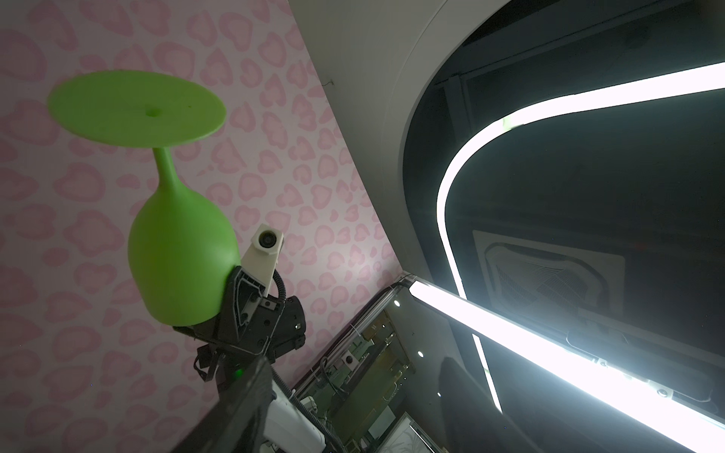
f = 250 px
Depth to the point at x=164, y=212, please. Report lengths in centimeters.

~17.4 cm

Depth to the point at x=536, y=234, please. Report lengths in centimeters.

~192.5 cm

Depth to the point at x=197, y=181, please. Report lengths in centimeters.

~59.6 cm

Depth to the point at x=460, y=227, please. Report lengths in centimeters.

~244.1 cm

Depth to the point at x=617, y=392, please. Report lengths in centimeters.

~44.7 cm

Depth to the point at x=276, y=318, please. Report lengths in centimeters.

~29.7 cm

